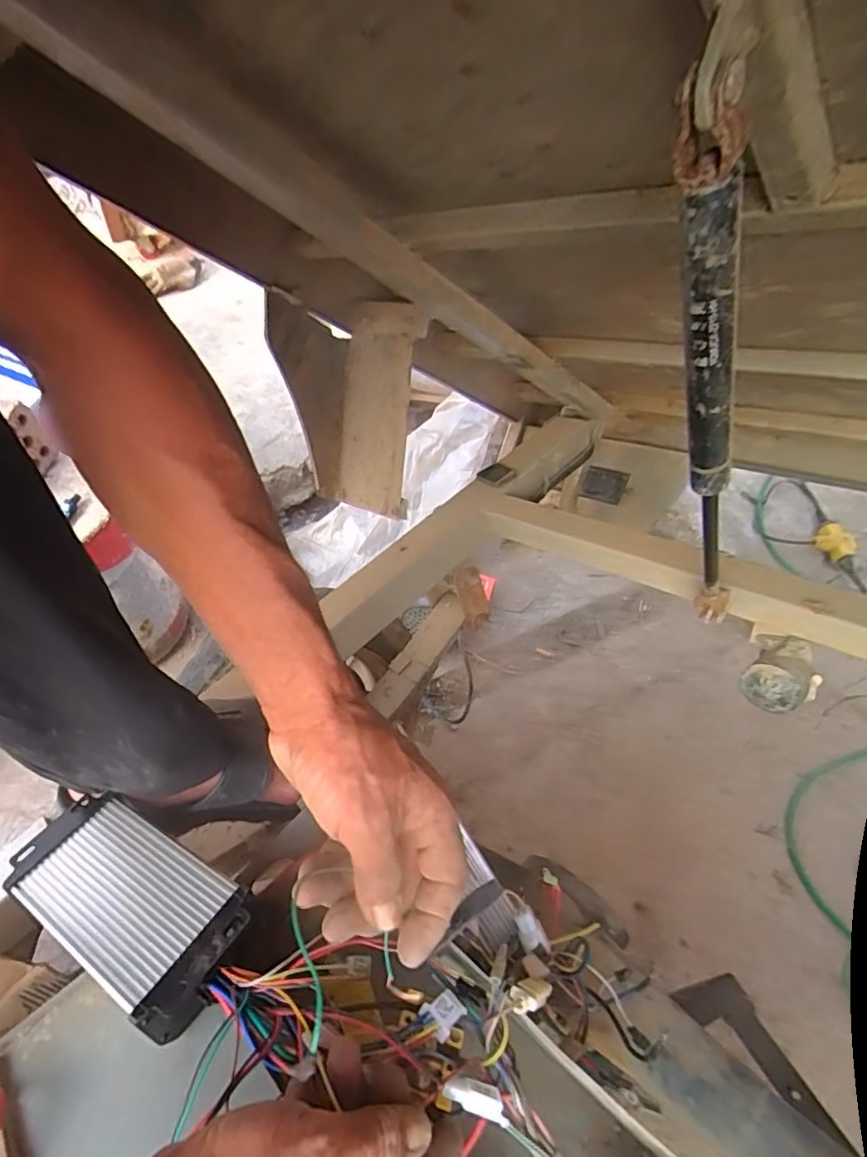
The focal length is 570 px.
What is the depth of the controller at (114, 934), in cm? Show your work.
Endpoints: (37, 835), (206, 1006)
Physical size ≈ 15.9 cm
Apparent size = sqrt((206 - 37)^2 + (1006 - 835)^2) = 240 px
Distance = focal length * physical size / apparent size = 570 * 15.9 / 240 = 37.8 cm
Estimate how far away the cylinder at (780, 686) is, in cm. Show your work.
Endpoints: (740, 680), (820, 680)
Physical size ≈ 7.0 cm
Apparent size = 820 - 740 = 80 px
Distance = focal length * physical size / apparent size = 570 * 7.0 / 80 = 49.9 cm
